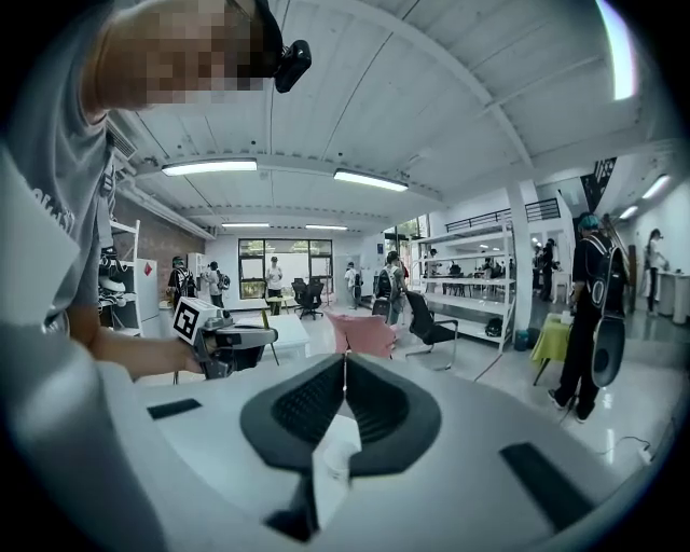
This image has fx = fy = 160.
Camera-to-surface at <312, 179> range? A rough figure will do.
2.5 metres

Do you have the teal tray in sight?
no

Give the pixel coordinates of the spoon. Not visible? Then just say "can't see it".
can't see it

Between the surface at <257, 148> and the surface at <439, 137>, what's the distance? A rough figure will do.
2.3 metres

